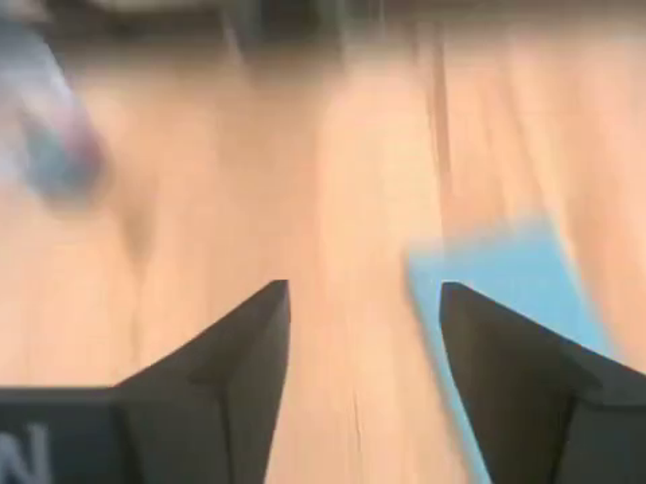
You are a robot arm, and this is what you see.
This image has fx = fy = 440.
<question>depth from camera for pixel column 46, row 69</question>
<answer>Roughly 33.9 centimetres.</answer>
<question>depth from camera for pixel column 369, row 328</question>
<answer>Roughly 31.9 centimetres.</answer>
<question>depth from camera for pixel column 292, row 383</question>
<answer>Roughly 30.9 centimetres.</answer>
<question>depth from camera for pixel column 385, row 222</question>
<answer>Roughly 34.9 centimetres.</answer>
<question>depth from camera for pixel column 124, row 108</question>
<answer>Roughly 42.5 centimetres.</answer>
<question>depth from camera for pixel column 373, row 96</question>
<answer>Roughly 39.8 centimetres.</answer>
